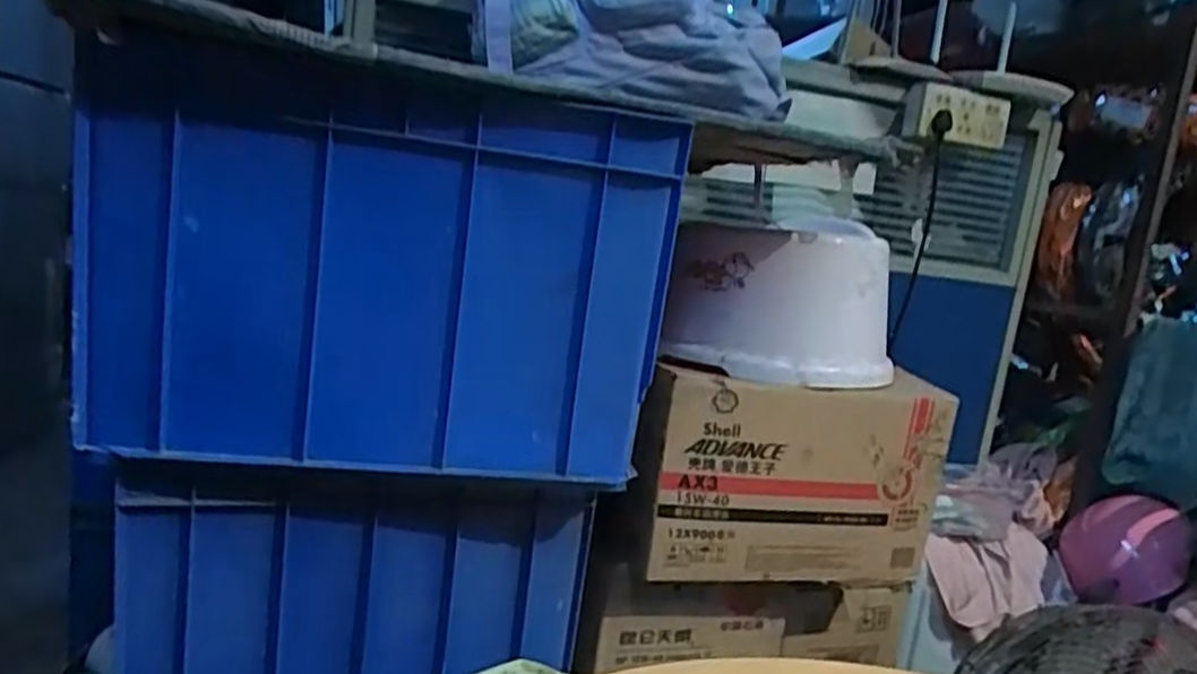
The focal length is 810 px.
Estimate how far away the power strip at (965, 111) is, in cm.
142.4
